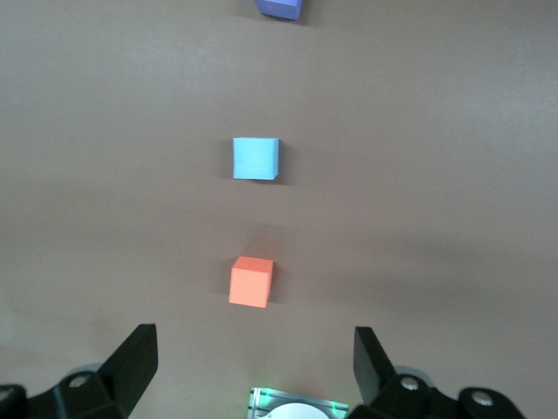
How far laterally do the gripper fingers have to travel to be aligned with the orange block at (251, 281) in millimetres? 35 millimetres to the left.
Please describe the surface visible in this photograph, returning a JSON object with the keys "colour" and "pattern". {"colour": "greyish-brown", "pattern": "plain"}
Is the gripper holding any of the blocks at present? No, the gripper is not holding any of the blocks.
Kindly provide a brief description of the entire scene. Several small, brightly coloured blocks are spread out in a rough line on a plain surface, casting soft shadows. Two black gripper fingers with visible screws extend into view from the lower corners. Between them, at the bottom edge, part of a transparent, green-tinted item with a white rounded shape is visible.
